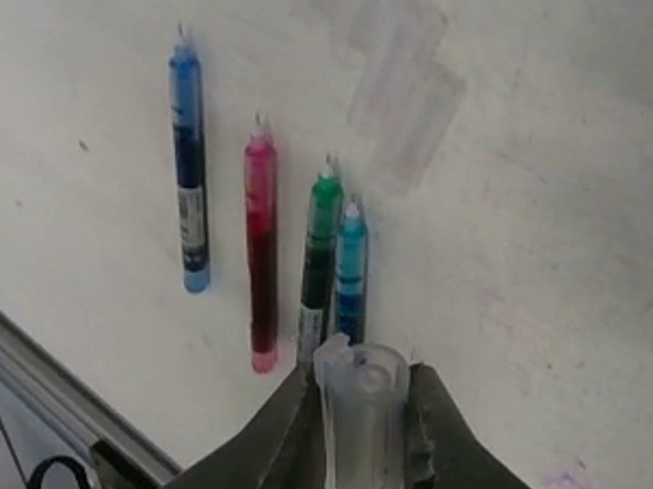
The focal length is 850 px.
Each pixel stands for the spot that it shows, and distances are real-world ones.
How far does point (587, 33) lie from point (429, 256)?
92 mm

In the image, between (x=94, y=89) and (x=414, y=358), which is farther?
(x=94, y=89)

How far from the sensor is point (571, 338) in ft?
0.748

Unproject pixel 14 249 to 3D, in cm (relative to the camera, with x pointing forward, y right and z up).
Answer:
(55.3, -19.6, -0.4)

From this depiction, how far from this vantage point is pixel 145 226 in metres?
0.394

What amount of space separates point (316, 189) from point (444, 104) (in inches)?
2.41

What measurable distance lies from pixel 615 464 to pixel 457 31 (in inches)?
5.10

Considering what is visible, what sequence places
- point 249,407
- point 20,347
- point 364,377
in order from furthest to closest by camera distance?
point 20,347
point 249,407
point 364,377

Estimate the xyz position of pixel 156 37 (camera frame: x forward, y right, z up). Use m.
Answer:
(0.315, -0.060, 0.074)

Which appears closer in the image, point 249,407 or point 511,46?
point 511,46

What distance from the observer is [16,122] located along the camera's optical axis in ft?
1.482

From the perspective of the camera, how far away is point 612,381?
0.732ft

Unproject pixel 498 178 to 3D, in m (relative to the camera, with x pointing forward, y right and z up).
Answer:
(0.222, 0.046, 0.017)

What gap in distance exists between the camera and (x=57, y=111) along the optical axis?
40.8 cm

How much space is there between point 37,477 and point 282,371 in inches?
11.29

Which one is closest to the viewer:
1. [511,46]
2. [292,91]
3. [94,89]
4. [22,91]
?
[511,46]

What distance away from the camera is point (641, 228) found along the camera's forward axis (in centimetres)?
19.6

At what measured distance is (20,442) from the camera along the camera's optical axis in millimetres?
815

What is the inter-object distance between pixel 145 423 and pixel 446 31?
37.4 cm

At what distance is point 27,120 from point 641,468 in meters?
0.339

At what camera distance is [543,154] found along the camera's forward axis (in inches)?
8.17

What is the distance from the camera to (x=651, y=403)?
217 mm

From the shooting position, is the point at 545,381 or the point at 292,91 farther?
the point at 292,91
